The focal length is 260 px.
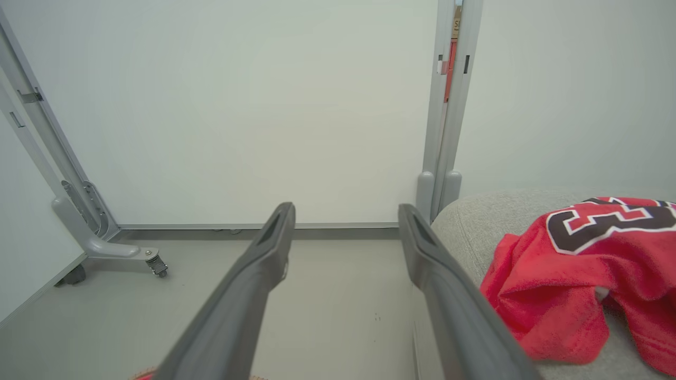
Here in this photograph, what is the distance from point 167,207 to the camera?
0.759m

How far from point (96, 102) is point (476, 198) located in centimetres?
85.8

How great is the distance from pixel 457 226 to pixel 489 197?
6.8 centimetres

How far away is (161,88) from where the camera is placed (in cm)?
59.0

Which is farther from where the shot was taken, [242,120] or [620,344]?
[242,120]

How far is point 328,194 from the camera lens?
700mm

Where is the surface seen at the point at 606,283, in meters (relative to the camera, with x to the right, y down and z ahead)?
(0.170, 0.059, 0.156)

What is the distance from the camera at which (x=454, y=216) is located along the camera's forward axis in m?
0.351

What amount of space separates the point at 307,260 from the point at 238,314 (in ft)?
2.256

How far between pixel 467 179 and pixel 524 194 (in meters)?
0.328

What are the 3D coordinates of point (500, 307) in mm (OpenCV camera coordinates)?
(128, 92, 200)

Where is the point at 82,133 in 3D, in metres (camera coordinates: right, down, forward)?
(-0.674, -0.151, 0.658)

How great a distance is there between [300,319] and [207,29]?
649 millimetres

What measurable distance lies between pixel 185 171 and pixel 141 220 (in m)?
0.266

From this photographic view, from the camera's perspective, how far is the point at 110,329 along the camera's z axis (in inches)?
22.90

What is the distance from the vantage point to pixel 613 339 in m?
0.164

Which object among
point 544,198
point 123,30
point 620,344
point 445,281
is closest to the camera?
point 445,281

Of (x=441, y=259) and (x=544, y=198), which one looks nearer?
(x=441, y=259)

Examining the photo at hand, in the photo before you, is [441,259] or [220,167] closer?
[441,259]

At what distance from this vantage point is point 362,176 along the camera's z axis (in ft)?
2.183

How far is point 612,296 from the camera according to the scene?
0.167 meters

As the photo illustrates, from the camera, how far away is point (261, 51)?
54.1 centimetres

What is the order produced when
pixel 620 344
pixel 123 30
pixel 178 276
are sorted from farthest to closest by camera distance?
pixel 178 276 → pixel 123 30 → pixel 620 344
